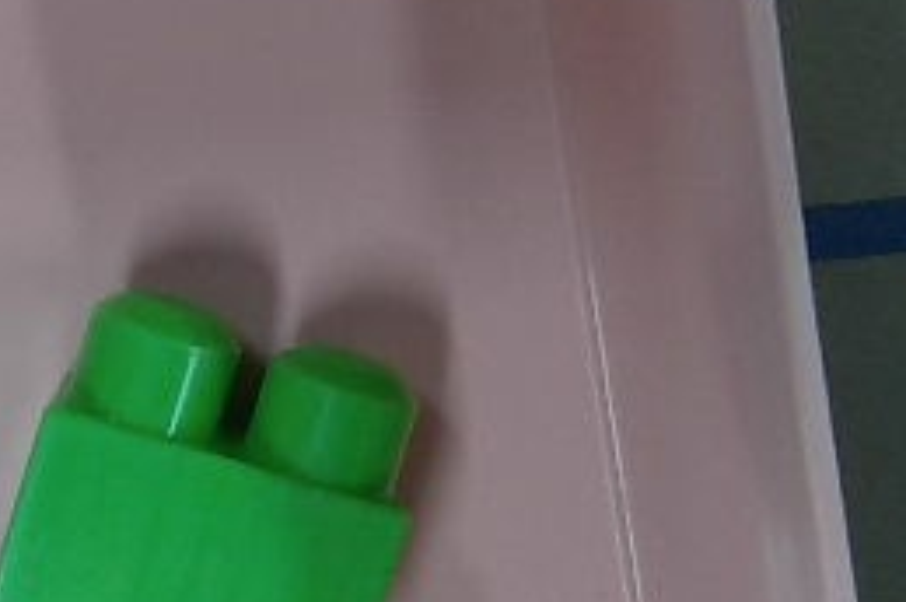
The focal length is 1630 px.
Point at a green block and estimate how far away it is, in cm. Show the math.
Location: (183, 544)
Opposite edges: (37, 446), (402, 556)
Size in pixels = sqrt((402 - 37)^2 + (556 - 446)^2) = 381 px
True size ≈ 6.3 cm
Depth = focal length * true size / size in pixels = 1630 * 6.3 / 381 = 27.0 cm
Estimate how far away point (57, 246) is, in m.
0.301
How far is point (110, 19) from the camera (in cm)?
29.6
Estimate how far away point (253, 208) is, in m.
0.299
